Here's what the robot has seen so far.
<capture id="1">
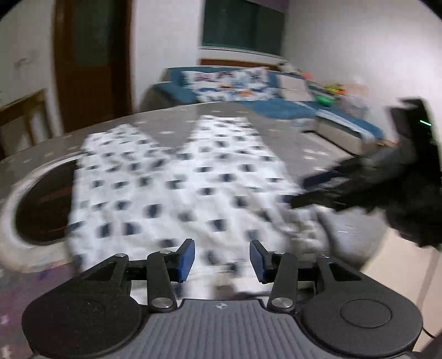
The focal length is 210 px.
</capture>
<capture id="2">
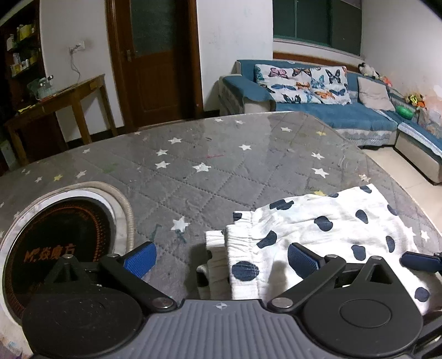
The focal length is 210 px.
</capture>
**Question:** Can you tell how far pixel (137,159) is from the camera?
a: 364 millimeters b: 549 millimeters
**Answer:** a

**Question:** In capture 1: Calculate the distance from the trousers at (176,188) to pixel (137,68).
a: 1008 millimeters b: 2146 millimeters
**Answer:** b

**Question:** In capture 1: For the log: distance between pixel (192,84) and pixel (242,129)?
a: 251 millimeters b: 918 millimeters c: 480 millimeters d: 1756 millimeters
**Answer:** d

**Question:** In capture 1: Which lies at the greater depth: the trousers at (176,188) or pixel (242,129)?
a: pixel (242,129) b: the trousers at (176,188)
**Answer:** a

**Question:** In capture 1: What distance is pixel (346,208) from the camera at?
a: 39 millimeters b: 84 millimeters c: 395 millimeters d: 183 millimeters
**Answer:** d

